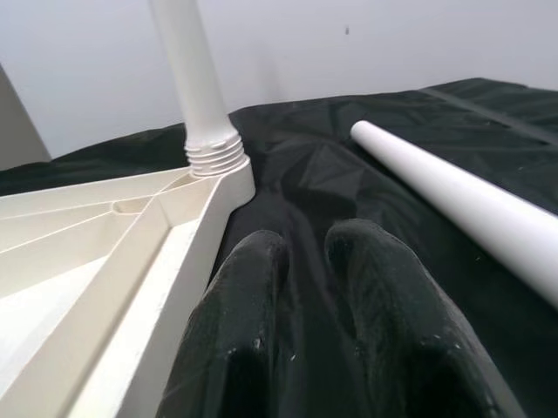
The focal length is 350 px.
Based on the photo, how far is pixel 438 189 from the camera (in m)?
0.210

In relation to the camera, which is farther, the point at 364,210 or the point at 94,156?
the point at 94,156

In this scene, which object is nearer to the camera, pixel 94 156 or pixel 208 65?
pixel 208 65

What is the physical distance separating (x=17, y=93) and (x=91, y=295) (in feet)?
1.601

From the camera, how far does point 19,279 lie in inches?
8.95

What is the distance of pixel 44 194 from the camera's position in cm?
30.2

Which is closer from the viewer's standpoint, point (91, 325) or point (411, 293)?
point (411, 293)

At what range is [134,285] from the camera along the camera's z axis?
0.708 feet

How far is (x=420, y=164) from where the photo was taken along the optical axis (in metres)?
0.235

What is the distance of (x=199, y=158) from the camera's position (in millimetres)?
265

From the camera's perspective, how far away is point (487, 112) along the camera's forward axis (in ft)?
1.228

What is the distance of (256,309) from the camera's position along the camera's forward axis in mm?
61

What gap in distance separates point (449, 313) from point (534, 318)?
10.7 cm

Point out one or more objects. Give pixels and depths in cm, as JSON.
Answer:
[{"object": "loose leg", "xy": [453, 187], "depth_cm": 19.9}]

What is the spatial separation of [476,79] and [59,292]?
1.771 ft

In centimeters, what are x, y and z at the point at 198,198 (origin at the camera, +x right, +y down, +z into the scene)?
(-6.1, -0.4, 26.5)

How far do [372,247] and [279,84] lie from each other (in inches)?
18.53

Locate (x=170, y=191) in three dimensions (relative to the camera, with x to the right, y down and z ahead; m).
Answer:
(-0.080, -0.010, 0.259)
